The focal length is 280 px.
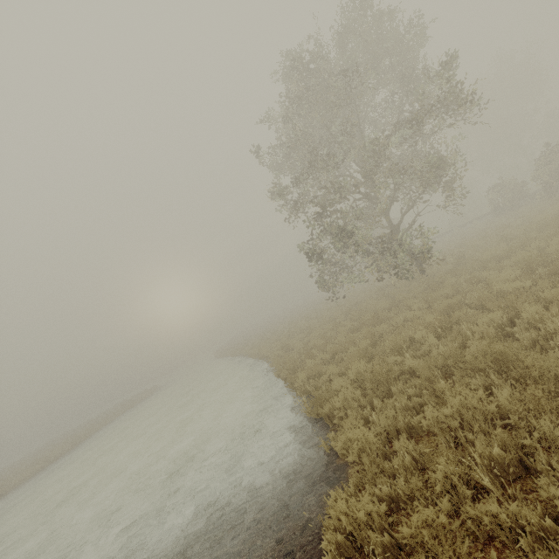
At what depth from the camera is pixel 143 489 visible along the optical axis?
880 cm

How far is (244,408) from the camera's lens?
38.3 ft

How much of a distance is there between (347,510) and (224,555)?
8.61ft

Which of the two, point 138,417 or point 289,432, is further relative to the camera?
point 138,417

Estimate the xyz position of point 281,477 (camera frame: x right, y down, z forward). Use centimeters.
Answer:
(4, 395, 557)

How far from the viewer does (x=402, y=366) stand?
645 cm

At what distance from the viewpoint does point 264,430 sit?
836 centimetres

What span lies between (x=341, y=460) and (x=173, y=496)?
507cm

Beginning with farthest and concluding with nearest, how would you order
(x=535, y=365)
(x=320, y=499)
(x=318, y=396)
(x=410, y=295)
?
(x=410, y=295) → (x=318, y=396) → (x=320, y=499) → (x=535, y=365)

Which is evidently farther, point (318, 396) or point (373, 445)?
point (318, 396)

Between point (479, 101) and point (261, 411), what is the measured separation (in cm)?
1436

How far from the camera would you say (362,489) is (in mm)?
4148

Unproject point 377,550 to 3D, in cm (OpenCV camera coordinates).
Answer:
(104, 288, 297)

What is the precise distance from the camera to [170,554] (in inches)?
200

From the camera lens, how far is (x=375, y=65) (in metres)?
13.3

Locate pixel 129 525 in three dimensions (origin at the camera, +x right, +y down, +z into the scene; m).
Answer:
(-3.75, 6.15, 6.99)

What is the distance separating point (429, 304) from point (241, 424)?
8407 millimetres

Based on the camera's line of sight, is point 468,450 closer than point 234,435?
Yes

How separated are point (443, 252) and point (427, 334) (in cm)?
1447

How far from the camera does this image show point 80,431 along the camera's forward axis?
101ft

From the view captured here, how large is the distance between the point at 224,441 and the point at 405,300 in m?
8.67

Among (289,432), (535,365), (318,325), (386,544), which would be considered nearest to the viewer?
(386,544)
